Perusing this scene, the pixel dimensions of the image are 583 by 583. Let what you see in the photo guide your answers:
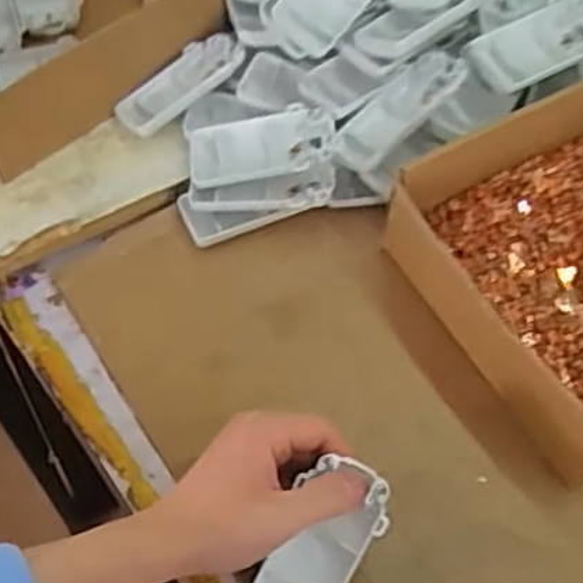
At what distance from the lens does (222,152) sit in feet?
1.924

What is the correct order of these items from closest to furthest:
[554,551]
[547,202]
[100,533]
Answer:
[100,533]
[554,551]
[547,202]

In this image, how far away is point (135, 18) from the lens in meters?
0.584

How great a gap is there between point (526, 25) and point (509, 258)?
15.8 cm

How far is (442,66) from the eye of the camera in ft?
1.951

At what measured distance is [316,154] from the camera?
22.82 inches

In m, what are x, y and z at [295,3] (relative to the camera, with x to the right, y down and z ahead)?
(0.000, -0.181, 0.599)

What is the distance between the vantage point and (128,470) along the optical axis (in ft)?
1.636

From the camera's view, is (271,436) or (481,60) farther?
(481,60)

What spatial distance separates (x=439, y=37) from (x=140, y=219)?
9.35 inches

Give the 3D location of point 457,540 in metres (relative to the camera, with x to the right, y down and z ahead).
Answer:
(0.097, 0.145, 0.482)

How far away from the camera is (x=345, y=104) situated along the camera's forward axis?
595 millimetres

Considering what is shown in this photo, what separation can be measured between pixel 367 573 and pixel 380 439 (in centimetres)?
8.4

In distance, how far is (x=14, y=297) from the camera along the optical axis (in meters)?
0.567

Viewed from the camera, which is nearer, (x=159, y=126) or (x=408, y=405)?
(x=408, y=405)

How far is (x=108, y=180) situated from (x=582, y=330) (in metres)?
0.324

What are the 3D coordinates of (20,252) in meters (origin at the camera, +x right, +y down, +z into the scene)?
(-0.180, -0.024, 0.561)

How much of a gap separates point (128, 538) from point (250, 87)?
1.103 ft

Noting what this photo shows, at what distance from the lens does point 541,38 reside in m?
0.611

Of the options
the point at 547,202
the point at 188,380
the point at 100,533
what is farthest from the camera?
the point at 547,202

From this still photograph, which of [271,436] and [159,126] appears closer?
[271,436]

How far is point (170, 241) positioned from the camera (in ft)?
1.931

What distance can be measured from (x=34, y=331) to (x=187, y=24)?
23.6 cm
